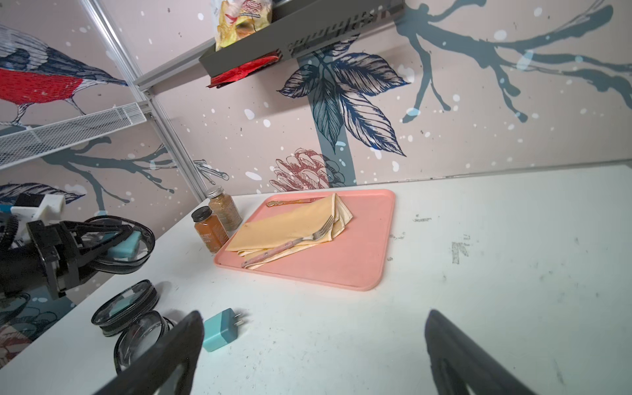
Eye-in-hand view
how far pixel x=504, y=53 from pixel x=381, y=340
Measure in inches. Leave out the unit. 20.7
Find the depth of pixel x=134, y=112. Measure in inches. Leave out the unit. 26.2
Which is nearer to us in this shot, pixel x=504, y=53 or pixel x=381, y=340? pixel x=381, y=340
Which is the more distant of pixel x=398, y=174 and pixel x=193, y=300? pixel x=398, y=174
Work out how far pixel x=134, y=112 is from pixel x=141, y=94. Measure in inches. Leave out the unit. 4.0
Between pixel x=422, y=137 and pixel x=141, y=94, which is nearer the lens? pixel x=422, y=137
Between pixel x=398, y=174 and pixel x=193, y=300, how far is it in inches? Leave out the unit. 21.9
